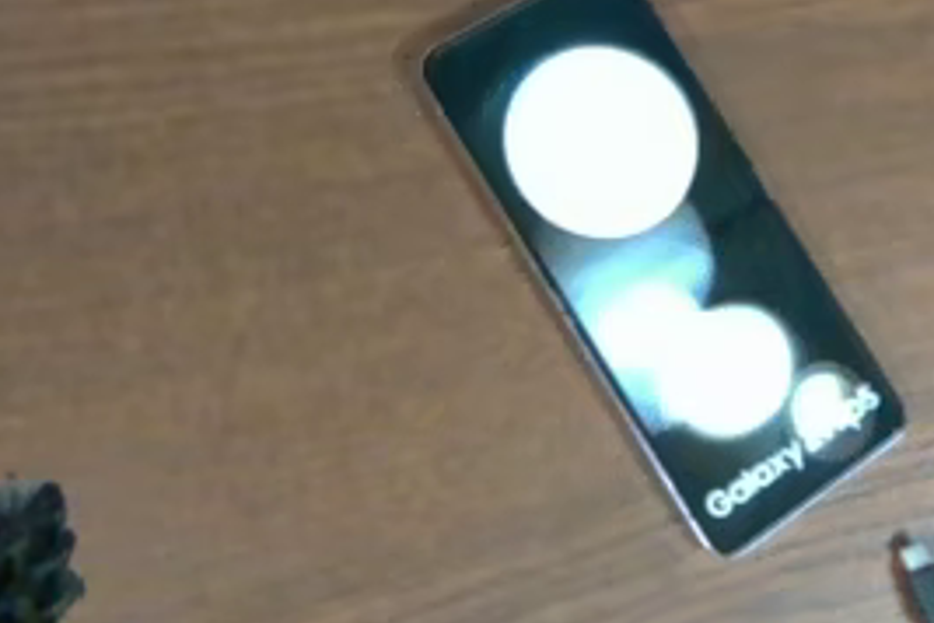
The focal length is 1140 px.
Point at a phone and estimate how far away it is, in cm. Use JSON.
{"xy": [732, 362], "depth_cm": 32.3}
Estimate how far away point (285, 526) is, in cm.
29.7
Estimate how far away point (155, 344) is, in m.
0.301
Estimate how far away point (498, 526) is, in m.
0.308
